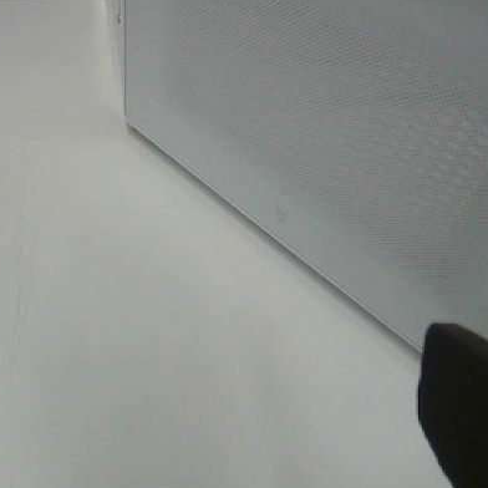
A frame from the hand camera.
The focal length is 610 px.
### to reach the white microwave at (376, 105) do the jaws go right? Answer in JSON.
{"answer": true}

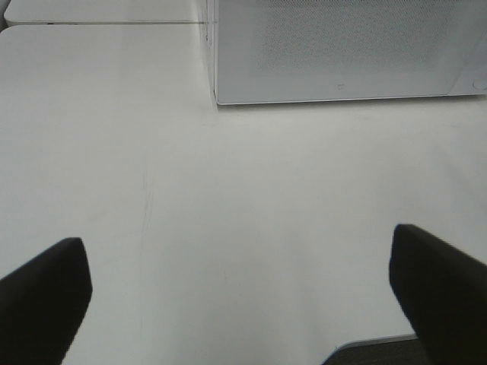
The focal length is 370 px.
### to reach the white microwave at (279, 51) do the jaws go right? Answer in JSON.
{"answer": true}

